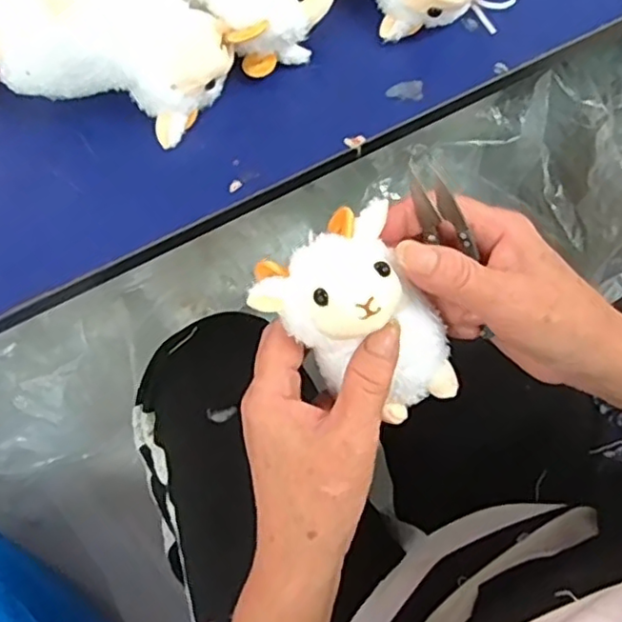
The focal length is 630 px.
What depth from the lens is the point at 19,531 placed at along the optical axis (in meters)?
0.801

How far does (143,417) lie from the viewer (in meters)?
0.479

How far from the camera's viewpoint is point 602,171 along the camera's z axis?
0.634 m

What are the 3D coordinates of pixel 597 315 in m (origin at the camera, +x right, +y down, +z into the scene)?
(0.132, 0.002, 0.290)

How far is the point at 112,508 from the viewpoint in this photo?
2.608 feet

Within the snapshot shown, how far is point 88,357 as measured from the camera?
0.673 meters

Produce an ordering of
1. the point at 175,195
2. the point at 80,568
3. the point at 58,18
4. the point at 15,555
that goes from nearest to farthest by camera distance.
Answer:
the point at 58,18, the point at 175,195, the point at 15,555, the point at 80,568

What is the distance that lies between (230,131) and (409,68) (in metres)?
0.107

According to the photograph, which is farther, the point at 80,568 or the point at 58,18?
the point at 80,568

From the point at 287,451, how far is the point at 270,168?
0.487 ft

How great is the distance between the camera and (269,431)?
0.932 ft

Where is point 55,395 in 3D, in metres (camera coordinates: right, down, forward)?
(-0.268, 0.088, 0.663)

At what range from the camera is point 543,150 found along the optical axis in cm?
66.5

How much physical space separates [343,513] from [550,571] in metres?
0.143

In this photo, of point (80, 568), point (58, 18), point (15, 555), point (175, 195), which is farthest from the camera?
point (80, 568)

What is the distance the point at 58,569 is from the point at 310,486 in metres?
0.650

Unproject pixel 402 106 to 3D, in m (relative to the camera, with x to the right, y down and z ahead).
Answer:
(0.051, -0.113, 0.341)

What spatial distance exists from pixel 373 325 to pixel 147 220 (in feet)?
0.479

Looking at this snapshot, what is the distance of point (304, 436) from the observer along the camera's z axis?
281mm

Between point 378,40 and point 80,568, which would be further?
point 80,568

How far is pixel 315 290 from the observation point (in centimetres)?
26.8

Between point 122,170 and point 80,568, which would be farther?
point 80,568

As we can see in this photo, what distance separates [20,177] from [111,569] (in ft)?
1.975
